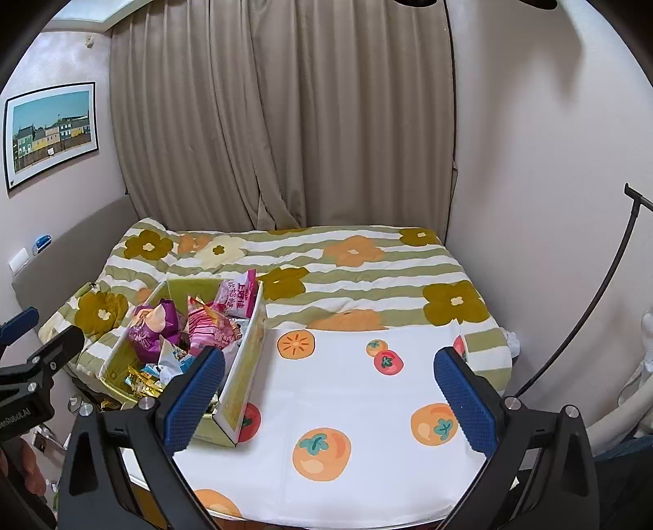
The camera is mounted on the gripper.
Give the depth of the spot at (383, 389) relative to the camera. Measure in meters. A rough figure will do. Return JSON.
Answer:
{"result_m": 0.41}
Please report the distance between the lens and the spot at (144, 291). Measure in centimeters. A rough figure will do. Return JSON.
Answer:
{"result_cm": 92}
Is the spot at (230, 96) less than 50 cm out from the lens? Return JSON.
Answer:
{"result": false}
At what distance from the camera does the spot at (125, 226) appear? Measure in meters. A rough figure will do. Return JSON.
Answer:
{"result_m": 1.20}
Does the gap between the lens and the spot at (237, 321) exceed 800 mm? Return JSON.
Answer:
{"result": false}
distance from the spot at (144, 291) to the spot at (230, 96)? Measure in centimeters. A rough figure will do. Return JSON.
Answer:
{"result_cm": 112}
